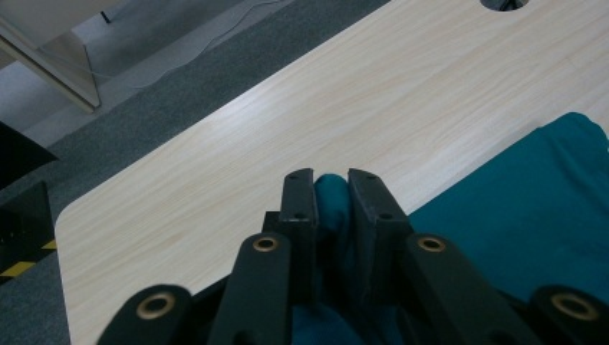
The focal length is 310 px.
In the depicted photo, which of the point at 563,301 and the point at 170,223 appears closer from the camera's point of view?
the point at 563,301

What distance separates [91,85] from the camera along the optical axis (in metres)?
1.52

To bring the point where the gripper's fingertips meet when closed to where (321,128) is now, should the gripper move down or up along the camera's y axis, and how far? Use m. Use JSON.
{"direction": "up", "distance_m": 0.052}

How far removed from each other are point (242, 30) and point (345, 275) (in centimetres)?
159.4

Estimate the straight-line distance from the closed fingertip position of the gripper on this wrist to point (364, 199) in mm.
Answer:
26

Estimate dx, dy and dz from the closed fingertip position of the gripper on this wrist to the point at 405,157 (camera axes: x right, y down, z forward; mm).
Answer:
(82, -21, 168)

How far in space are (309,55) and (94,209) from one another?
0.29m

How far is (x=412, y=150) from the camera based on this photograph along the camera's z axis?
283mm

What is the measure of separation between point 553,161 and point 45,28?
5.229 feet

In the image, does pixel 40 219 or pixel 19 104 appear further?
pixel 19 104

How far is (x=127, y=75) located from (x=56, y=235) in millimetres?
1463

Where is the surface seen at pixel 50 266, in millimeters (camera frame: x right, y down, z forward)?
(-965, 357, 1178)

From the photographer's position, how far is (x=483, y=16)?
334 mm

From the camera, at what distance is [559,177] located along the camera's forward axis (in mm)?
236

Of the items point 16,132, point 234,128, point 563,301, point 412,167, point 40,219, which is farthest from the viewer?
point 40,219

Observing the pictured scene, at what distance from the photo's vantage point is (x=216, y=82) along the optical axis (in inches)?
53.82

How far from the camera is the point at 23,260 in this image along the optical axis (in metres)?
1.19

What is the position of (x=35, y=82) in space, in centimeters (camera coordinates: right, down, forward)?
(-147.9, -49.7, 170.1)

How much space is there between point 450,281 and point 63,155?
1.74 meters

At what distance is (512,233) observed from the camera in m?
0.23

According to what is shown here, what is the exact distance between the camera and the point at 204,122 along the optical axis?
1.160ft

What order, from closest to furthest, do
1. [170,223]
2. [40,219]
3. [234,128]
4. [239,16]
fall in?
[170,223]
[234,128]
[40,219]
[239,16]

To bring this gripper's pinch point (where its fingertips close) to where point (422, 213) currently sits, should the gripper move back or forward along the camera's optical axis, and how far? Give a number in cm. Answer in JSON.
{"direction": "forward", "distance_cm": 13.5}

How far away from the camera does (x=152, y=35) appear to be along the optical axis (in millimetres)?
1639

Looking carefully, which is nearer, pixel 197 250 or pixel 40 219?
pixel 197 250

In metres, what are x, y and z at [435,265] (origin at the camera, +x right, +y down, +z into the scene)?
(0.026, 0.018, 0.060)

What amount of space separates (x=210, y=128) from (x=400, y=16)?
0.25 metres
